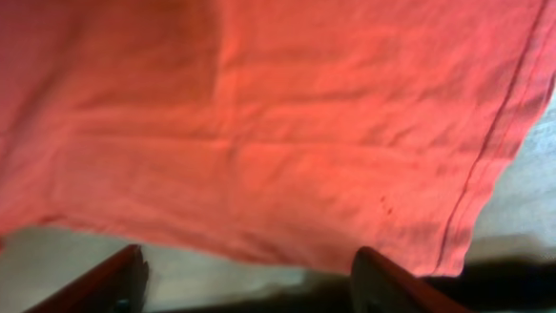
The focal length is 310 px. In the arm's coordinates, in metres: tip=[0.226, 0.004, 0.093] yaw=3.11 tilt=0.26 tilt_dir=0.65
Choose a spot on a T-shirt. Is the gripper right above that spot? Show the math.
T-shirt: pixel (271, 120)
Going straight down, the gripper lands at: (286, 109)
Offset right in the picture ≈ -0.009 m
Offset up in the picture ≈ -0.009 m
Picture right, in the arm's axes = (cos(yaw), sin(yaw)) = (cos(3.11), sin(3.11)) = (-1.000, 0.032)
Picture up, in the arm's axes = (-sin(yaw), cos(yaw)) = (-0.032, -1.000)
Move = offset right · picture right + offset up · picture up = -0.009 · (-1.000, 0.032) + (-0.009) · (-0.032, -1.000) = (0.009, 0.009) m
Target = tip + move = (0.226, 0.004) + (0.009, 0.009) = (0.235, 0.013) m
Length of the move = √(0.009² + 0.009²) = 0.013 m
Lined up (within 0.02 m)? 0.013 < 0.02, so yes
